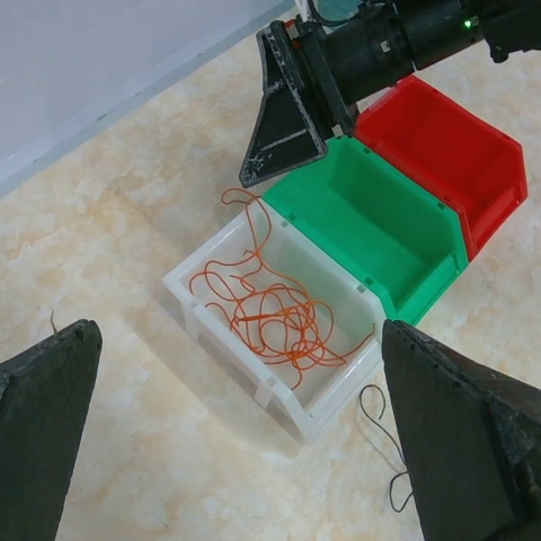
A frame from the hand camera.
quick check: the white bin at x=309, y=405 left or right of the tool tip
Right.

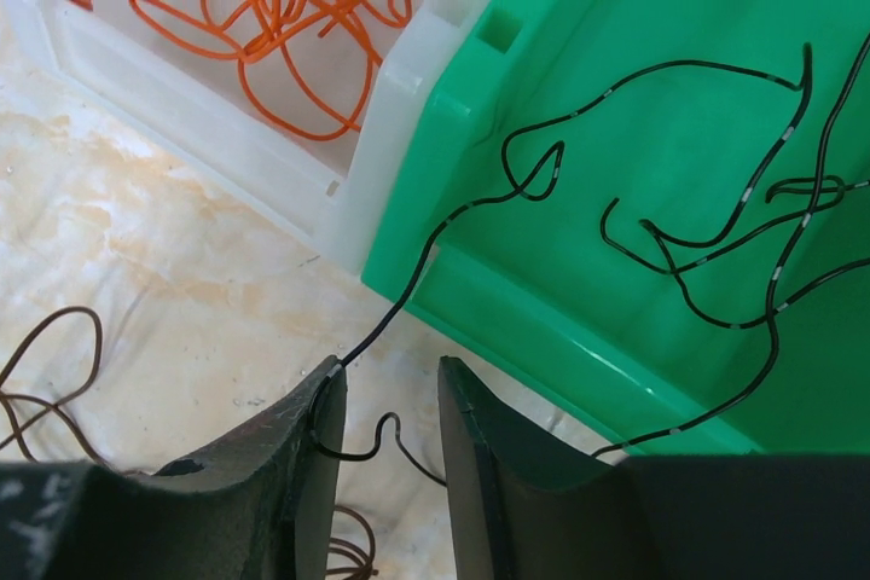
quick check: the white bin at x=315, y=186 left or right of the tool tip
Left.

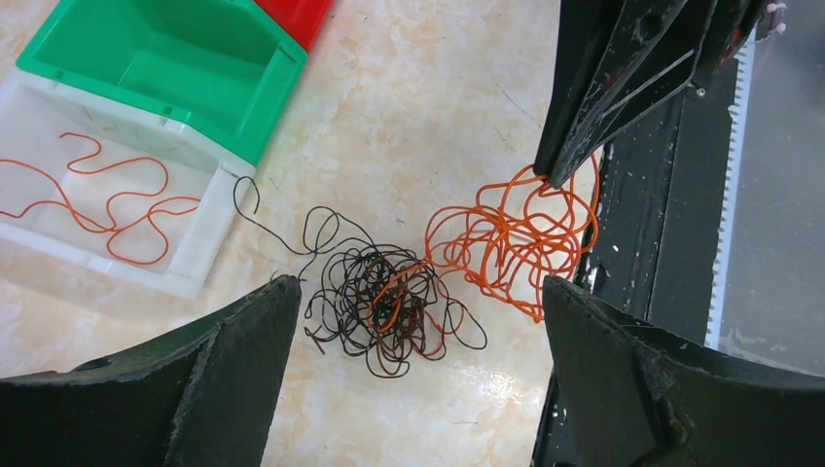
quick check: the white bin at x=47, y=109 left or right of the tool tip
Left.

